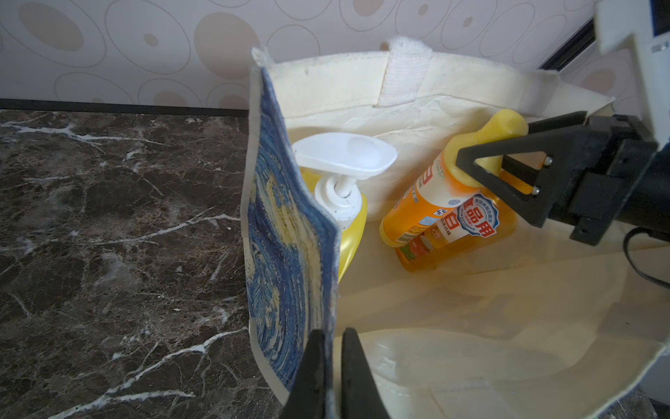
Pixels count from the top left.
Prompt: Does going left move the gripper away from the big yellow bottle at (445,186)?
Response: yes

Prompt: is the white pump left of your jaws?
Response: no

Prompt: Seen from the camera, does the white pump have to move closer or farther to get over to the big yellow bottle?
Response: farther

